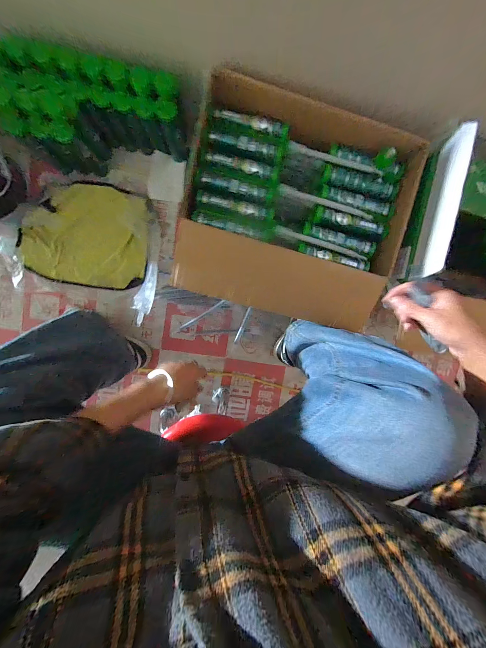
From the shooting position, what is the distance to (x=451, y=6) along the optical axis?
0.776 metres

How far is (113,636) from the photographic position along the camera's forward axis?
15.9 cm

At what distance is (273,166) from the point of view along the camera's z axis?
52.6 centimetres

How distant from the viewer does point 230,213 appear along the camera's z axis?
0.530 m

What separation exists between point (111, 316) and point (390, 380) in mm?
726

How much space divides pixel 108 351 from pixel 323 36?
1.339 m

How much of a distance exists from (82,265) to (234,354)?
0.514 meters

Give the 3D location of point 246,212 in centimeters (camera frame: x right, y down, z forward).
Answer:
(0.7, -24.4, 53.0)

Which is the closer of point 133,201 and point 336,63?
point 133,201

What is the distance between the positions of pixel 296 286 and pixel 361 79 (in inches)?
40.71

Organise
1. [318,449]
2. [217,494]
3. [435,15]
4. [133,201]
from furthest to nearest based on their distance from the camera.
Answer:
[435,15] > [133,201] > [318,449] > [217,494]

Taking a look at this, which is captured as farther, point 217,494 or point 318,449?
point 318,449

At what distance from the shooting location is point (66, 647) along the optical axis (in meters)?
0.150

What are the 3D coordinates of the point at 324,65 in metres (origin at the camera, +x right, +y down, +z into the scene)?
(0.324, -1.023, 0.956)

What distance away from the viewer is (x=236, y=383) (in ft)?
2.564

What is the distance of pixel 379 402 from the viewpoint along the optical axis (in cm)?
29.0

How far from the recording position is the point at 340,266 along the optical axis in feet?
1.785

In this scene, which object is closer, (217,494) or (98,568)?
(98,568)

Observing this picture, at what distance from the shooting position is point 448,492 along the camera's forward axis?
258mm

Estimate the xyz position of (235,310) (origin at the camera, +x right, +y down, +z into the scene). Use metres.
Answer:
(-0.022, -0.041, 0.729)

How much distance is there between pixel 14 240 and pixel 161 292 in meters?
0.405

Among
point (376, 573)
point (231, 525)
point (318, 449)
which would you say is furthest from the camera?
point (318, 449)

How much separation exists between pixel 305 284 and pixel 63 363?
20.43 inches
